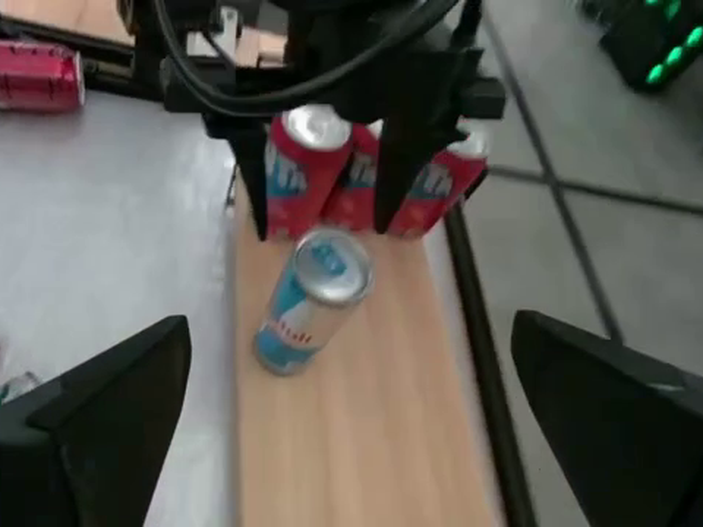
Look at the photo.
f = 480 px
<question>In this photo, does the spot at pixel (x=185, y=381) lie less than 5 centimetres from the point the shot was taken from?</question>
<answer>no</answer>
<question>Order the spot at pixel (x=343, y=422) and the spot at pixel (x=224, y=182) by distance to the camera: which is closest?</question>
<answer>spot at pixel (x=343, y=422)</answer>
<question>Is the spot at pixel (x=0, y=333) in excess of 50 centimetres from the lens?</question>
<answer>no</answer>
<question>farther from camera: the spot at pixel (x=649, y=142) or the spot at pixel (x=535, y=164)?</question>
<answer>spot at pixel (x=649, y=142)</answer>
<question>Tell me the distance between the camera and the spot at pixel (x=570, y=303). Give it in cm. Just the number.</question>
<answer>181.6</answer>
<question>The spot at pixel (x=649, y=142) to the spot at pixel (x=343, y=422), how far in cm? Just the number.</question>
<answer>289.4</answer>
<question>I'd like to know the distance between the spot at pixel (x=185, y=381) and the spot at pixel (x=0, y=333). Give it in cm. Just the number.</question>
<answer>35.8</answer>
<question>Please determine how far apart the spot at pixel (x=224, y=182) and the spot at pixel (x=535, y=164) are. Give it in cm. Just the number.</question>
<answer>197.2</answer>
